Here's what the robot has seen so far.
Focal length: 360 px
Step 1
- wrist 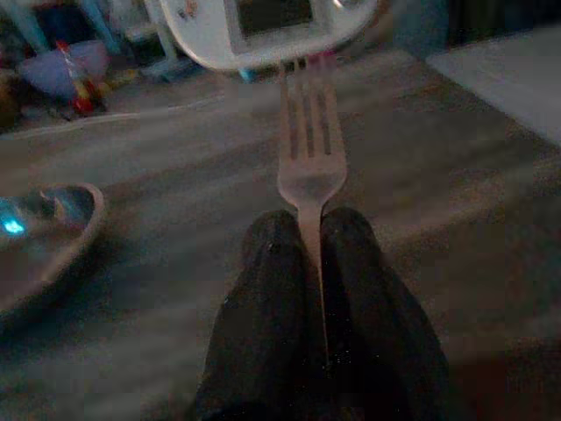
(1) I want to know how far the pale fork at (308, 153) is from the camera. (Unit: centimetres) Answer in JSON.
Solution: {"value_cm": 12.6}
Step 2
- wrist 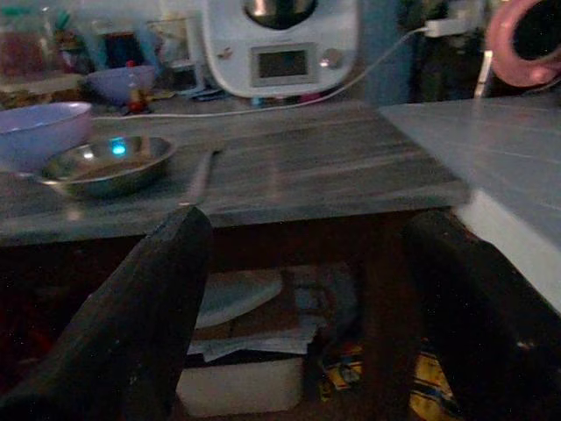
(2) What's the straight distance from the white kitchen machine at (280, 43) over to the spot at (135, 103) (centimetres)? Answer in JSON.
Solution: {"value_cm": 30.7}
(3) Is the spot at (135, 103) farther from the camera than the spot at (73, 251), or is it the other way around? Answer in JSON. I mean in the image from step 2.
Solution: {"value": "spot at (135, 103)"}
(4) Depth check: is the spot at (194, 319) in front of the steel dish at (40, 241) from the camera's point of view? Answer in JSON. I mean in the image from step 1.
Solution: {"value": true}
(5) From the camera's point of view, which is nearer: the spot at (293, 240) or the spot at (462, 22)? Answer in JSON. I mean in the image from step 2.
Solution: {"value": "spot at (293, 240)"}
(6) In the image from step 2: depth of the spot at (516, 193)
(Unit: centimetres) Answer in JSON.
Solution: {"value_cm": 29.9}
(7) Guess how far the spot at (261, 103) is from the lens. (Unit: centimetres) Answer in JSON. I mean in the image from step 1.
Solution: {"value_cm": 41.5}
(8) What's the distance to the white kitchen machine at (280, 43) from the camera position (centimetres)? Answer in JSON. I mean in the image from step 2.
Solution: {"value_cm": 66.0}
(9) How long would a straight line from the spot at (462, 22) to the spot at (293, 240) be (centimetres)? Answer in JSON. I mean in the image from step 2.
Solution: {"value_cm": 57.3}
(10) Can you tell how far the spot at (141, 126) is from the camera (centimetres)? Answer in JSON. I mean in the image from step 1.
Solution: {"value_cm": 45.0}
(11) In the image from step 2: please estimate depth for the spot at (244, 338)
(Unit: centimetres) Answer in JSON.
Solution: {"value_cm": 74.5}
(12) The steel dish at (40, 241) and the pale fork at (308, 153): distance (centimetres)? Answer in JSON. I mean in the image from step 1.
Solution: {"value_cm": 22.7}
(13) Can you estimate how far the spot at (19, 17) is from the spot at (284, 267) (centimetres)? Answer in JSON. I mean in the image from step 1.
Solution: {"value_cm": 74.6}
